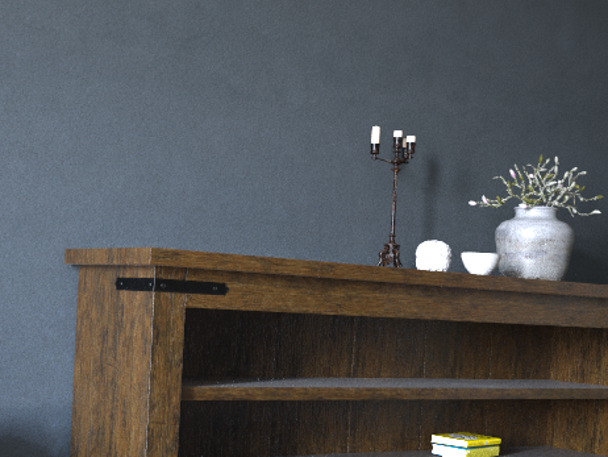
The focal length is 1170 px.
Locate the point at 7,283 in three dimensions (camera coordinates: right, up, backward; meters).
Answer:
(-0.75, -0.14, -2.93)

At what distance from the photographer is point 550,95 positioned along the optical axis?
415 cm

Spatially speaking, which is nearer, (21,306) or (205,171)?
(21,306)

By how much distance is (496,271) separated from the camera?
398 centimetres

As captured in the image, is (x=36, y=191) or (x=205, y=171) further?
(x=205, y=171)

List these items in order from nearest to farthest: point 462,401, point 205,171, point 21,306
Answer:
1. point 21,306
2. point 205,171
3. point 462,401

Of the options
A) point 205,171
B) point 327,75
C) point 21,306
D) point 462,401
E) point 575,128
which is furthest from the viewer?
point 575,128

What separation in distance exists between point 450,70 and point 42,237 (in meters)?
1.54

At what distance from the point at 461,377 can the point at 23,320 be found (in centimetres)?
153

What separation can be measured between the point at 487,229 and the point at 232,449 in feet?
4.06

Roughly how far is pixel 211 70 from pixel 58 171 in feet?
1.82

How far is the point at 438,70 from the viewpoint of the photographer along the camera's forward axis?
384cm

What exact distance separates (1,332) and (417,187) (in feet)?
4.81

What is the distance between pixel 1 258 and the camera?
2927 millimetres

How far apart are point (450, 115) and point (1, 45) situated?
1.54 meters

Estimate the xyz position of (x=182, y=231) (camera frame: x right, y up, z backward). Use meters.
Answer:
(-0.34, -0.01, -3.25)

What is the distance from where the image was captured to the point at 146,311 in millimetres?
2724

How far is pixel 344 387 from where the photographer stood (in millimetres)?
3076

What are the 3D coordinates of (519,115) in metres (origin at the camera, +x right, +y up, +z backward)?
(0.73, 0.38, -4.06)

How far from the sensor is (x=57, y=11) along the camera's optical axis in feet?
9.98

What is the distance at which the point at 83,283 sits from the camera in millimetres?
3004

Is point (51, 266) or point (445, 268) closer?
point (51, 266)

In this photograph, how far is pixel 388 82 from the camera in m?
3.71
